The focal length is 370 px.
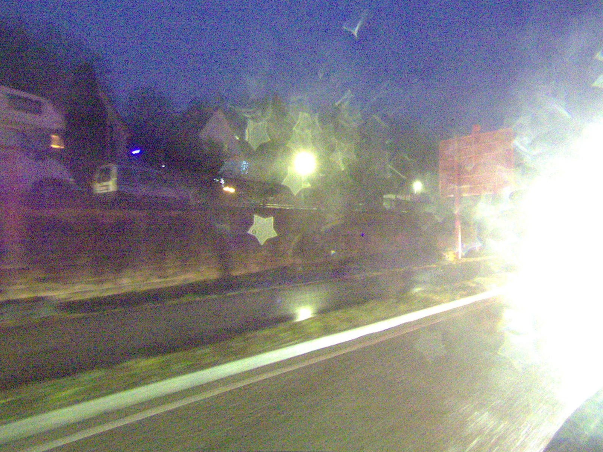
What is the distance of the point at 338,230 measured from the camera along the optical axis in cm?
2022

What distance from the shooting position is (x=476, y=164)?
16.3 m

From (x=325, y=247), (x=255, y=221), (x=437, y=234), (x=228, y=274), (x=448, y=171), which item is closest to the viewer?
(x=228, y=274)

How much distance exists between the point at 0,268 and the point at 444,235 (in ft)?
134

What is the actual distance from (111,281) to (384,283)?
654 centimetres

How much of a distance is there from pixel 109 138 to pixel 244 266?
76.9ft

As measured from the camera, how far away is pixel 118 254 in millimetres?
9139

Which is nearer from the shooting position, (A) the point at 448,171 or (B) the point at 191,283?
(B) the point at 191,283

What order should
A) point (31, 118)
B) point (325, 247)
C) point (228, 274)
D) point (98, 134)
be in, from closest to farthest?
1. point (31, 118)
2. point (228, 274)
3. point (325, 247)
4. point (98, 134)

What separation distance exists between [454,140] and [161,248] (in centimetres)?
1340

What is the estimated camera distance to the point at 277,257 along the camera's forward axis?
1510cm

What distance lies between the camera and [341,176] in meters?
53.0

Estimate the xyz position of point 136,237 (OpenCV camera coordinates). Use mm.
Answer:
(-4297, 294, 9606)

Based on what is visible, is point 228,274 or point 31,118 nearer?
point 31,118

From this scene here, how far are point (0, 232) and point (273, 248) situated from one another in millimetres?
9187

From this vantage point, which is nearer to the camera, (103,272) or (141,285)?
(103,272)

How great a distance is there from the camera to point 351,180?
52530 millimetres

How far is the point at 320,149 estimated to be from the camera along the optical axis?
68644mm

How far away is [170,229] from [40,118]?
4369 mm

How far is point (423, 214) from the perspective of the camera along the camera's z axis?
3566 centimetres

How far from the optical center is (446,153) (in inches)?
680

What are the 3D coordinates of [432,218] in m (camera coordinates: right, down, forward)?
(13.25, -0.77, 38.41)

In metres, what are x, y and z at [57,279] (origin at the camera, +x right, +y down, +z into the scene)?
(-5.21, 1.10, 7.82)
